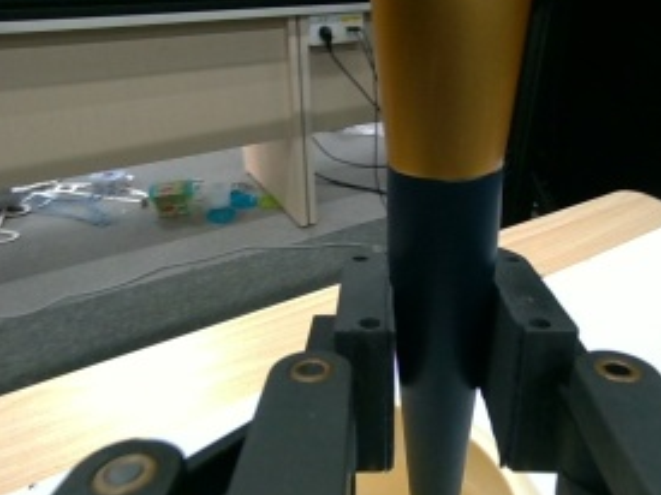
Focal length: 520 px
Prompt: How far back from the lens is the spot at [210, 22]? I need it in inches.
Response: Close to 47.6 in.

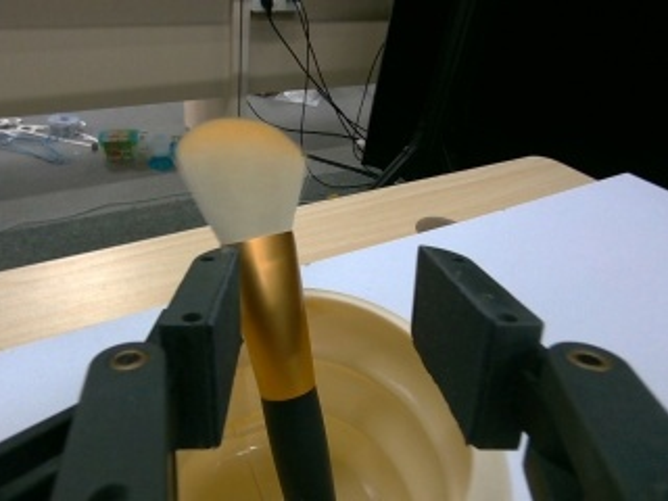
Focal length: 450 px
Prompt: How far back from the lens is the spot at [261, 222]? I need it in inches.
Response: Close to 3.8 in.

